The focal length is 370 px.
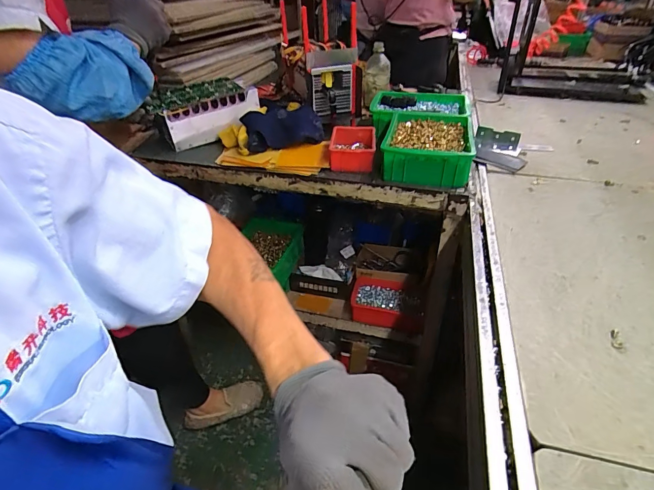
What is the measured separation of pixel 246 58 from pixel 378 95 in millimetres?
598

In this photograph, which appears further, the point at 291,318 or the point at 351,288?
the point at 351,288

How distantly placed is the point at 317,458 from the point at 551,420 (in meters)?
0.28

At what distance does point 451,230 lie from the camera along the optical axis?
29.20 inches

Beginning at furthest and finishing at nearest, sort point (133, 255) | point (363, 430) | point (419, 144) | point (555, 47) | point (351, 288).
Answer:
point (555, 47), point (351, 288), point (419, 144), point (133, 255), point (363, 430)

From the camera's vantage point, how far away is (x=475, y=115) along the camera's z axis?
123.6 cm

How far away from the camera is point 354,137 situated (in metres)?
0.88

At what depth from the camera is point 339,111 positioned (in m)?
0.96

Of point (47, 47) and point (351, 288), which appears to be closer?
point (47, 47)

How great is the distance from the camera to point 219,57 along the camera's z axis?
133.4 cm

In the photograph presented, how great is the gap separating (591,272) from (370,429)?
0.48 m

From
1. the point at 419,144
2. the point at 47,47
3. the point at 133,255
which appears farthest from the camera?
the point at 419,144

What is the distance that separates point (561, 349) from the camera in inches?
17.08

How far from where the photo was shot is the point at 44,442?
208 mm

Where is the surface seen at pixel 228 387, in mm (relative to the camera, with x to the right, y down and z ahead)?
(-317, 457, 1187)

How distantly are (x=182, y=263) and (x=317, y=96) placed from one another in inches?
27.23

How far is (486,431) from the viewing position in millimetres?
370

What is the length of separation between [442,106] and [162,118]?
28.68 inches

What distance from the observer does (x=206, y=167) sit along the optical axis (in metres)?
0.82

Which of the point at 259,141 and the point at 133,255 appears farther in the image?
the point at 259,141

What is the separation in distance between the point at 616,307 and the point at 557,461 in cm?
25.1

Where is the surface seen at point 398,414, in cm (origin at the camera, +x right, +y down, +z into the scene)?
(4.8, 11.5, 24.9)

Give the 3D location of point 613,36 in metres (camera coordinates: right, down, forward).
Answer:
(1.521, -1.106, 1.962)
